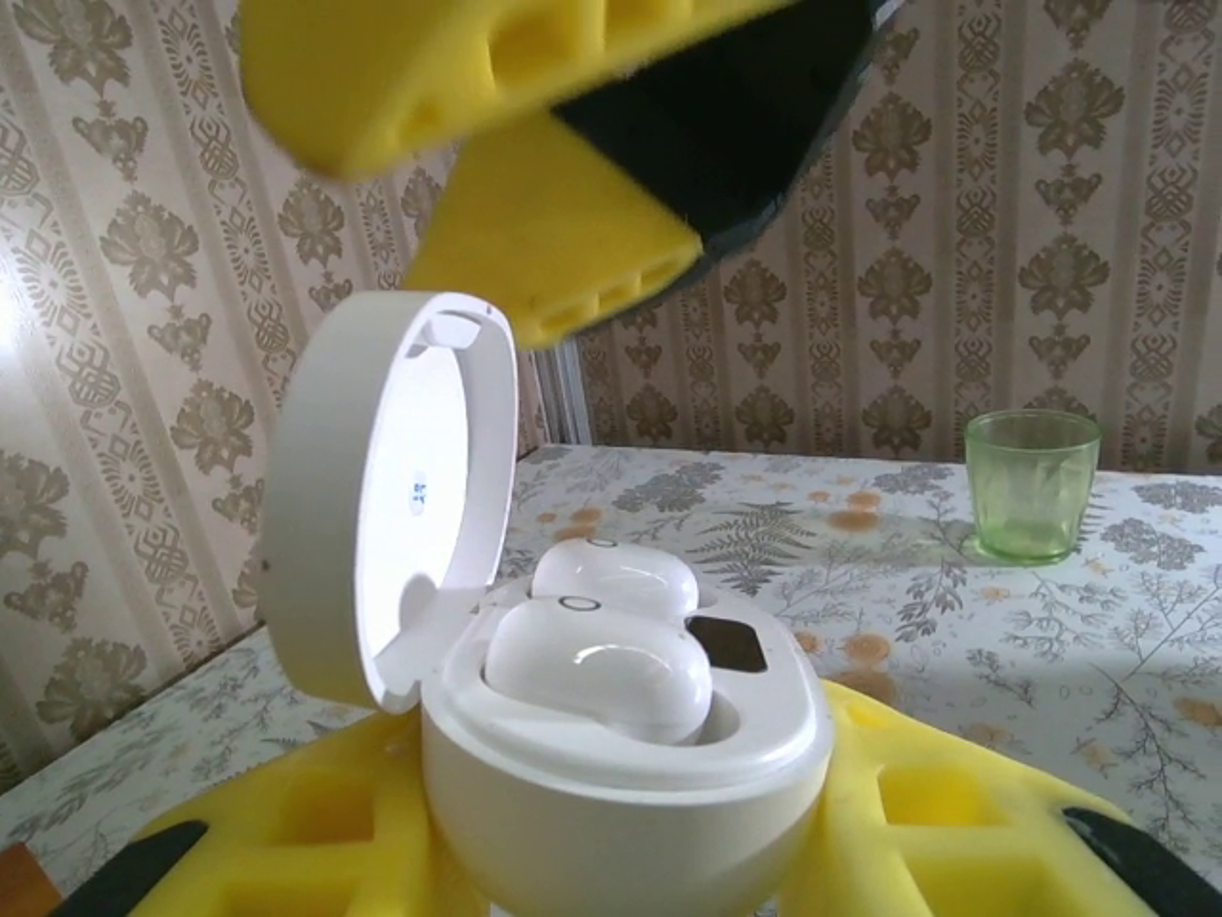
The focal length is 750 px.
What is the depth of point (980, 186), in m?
0.647
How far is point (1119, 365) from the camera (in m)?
0.644
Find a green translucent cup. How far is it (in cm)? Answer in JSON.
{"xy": [1033, 459], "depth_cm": 47.9}
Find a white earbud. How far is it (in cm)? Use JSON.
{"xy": [569, 654], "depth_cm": 7.2}
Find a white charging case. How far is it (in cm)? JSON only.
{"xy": [566, 816], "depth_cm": 5.5}
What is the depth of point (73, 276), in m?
0.481
